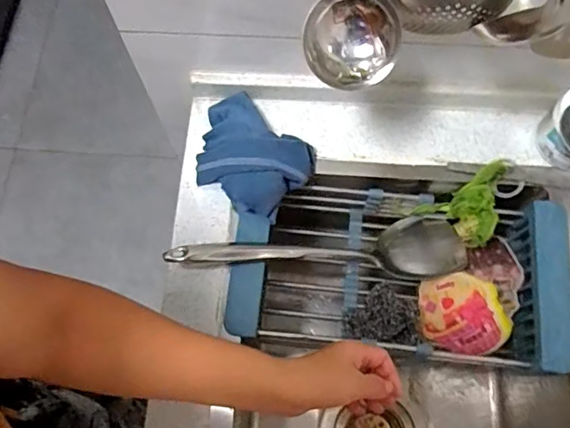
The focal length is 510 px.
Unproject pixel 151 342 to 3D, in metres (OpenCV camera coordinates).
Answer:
(-0.101, 0.097, 0.388)

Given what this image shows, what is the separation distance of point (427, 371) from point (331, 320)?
0.20 meters

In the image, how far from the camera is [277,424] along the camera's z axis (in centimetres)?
70.0

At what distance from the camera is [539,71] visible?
58.7 cm

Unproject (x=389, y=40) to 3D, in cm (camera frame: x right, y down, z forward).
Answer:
(9.2, -15.3, 44.9)

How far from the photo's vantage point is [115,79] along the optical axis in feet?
5.69

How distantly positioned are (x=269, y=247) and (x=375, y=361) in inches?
6.73

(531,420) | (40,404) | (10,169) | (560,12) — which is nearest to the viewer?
(560,12)

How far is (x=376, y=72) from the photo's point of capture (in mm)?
453

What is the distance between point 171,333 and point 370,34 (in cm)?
30.7

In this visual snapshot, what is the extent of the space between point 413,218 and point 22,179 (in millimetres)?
1294

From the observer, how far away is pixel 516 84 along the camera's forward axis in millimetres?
604

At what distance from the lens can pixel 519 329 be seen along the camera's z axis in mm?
607

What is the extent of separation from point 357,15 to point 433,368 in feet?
1.68

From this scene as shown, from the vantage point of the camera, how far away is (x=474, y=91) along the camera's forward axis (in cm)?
61.9

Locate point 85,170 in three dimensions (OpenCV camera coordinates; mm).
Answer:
(-611, -133, 1560)

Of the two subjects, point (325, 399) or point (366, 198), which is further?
point (366, 198)

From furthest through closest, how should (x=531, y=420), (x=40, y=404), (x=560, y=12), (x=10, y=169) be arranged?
(x=10, y=169)
(x=531, y=420)
(x=40, y=404)
(x=560, y=12)

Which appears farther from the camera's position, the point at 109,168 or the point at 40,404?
the point at 109,168

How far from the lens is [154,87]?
66.4 cm

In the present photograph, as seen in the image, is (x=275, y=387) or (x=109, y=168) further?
(x=109, y=168)

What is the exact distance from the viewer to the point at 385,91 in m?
0.63

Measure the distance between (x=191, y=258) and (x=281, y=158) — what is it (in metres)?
0.15
